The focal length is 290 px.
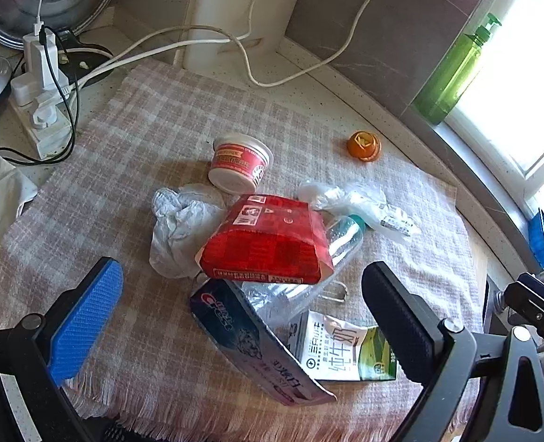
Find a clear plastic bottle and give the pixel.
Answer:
(337,245)

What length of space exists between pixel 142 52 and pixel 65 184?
30.9cm

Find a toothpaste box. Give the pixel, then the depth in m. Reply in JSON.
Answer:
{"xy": [262, 348], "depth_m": 0.226}

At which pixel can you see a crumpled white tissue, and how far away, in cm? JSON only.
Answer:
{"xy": [177, 226], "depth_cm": 26.5}

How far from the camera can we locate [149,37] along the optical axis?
40.1cm

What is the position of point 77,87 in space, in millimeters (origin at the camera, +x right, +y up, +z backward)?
(-234, 156, -265)

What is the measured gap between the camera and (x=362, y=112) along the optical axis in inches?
22.81

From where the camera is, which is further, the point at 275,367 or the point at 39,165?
the point at 39,165

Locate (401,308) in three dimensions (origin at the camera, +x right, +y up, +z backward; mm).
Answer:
(43, -30, -87)

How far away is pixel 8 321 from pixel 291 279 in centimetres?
25.6

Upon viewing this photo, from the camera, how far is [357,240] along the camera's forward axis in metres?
0.321

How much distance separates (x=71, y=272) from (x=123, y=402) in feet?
0.424

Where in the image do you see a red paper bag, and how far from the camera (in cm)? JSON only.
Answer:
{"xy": [266, 245], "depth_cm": 20.3}

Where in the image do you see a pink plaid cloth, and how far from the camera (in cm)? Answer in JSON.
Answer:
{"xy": [144, 147], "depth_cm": 32.4}

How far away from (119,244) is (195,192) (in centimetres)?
10.1

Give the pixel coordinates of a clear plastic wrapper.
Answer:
[356,203]

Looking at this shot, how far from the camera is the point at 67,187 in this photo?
25.7 cm

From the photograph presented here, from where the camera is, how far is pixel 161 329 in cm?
23.7

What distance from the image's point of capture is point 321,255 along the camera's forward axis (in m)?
0.201

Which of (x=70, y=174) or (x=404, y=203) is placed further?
(x=404, y=203)

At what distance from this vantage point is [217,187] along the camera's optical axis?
33.3cm

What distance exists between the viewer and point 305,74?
589 millimetres

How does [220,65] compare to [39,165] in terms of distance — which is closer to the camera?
[39,165]
